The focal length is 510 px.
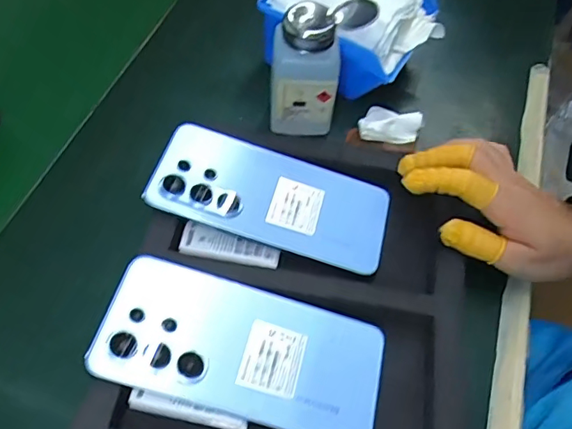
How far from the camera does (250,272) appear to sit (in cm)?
34.2

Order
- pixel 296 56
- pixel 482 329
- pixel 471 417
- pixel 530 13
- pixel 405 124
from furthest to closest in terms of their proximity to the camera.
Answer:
pixel 530 13
pixel 405 124
pixel 296 56
pixel 482 329
pixel 471 417

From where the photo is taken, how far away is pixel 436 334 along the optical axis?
1.063 ft

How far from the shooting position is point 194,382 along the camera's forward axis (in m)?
0.292

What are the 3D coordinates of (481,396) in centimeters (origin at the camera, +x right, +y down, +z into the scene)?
(12.4, 11.5, 31.8)

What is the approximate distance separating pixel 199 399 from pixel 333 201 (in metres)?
0.171

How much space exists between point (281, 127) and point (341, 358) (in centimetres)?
20.8

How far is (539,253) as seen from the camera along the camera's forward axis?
337mm

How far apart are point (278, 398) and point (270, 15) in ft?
1.073

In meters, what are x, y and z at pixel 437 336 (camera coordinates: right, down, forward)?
(0.098, 0.079, 0.324)

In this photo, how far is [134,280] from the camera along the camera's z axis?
1.037 feet

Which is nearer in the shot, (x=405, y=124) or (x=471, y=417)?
(x=471, y=417)

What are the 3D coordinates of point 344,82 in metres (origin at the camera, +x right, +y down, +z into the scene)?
(0.052, -0.118, 0.451)

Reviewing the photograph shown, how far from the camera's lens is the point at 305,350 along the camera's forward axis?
31.5 centimetres

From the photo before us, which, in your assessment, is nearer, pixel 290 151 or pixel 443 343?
pixel 443 343

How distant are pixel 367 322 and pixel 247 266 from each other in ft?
0.300

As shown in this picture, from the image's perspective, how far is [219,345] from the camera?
1.005ft

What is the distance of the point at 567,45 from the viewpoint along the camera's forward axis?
86.8 centimetres

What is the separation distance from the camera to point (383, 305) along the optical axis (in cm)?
32.9

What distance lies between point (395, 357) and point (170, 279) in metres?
0.151

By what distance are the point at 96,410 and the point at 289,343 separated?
123mm

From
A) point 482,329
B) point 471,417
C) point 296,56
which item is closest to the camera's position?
point 471,417

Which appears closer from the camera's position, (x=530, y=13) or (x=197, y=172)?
(x=197, y=172)
